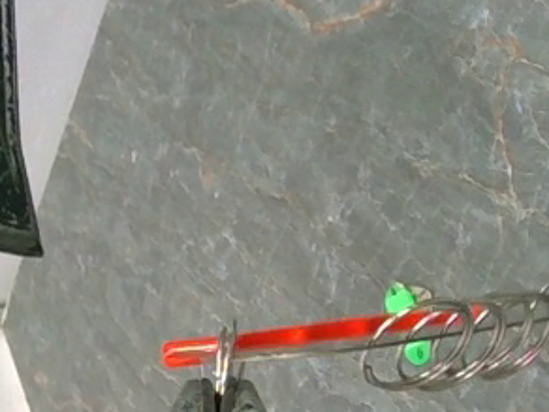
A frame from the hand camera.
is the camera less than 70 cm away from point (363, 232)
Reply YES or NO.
YES
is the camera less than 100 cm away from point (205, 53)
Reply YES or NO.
YES
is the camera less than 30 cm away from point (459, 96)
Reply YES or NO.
NO
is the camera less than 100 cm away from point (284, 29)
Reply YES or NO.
YES
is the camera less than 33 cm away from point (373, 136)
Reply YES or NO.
NO
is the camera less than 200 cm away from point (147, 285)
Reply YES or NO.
YES
